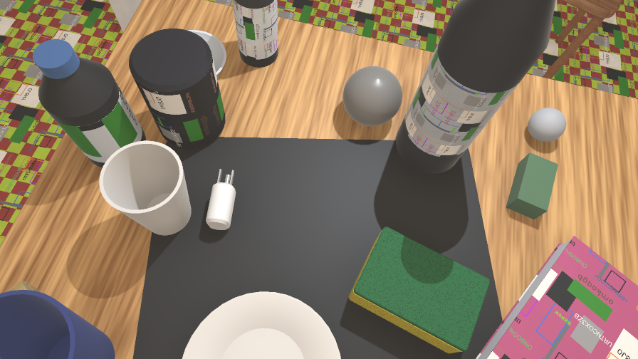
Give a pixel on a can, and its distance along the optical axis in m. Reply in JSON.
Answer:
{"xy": [179, 86], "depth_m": 0.377}

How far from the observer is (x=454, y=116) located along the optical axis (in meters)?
0.382

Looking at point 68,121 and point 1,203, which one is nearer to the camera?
point 68,121

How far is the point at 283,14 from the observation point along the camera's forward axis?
68.59 inches

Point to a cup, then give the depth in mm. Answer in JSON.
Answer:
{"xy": [147, 186], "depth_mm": 421}

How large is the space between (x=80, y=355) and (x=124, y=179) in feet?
0.505

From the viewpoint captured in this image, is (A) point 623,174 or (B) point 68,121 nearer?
(B) point 68,121

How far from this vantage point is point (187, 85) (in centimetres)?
37.9

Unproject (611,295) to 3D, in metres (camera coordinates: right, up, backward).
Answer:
(0.280, -0.111, -0.409)

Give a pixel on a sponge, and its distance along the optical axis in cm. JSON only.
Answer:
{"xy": [421, 291], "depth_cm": 38.3}

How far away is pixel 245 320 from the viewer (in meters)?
0.391

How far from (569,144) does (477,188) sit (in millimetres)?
140

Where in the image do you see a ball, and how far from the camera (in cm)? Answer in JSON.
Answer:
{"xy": [547, 125], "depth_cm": 48.3}

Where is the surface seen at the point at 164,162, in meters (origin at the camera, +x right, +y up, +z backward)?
(-0.142, 0.016, -0.393)

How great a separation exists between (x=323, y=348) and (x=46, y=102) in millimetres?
322

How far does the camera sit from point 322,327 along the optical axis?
0.388 m

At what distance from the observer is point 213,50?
1.728 ft

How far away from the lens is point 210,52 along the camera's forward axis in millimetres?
397

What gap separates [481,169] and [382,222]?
139 mm

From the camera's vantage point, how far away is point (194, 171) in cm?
46.1

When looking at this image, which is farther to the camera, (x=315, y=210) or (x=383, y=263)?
(x=315, y=210)
